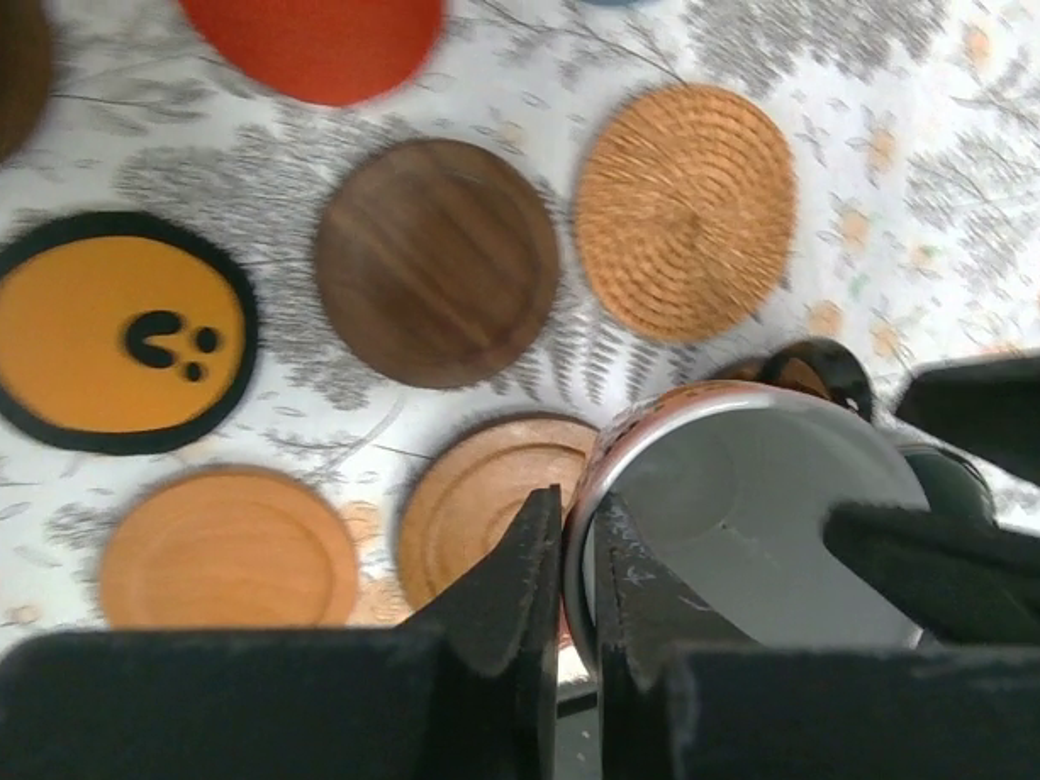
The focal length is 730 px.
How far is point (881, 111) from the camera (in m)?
0.310
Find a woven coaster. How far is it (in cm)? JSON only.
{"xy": [687, 177], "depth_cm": 28.5}
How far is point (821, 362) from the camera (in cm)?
24.1
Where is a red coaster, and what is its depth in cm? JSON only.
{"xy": [333, 51], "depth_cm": 23.9}
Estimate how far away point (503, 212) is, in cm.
26.7
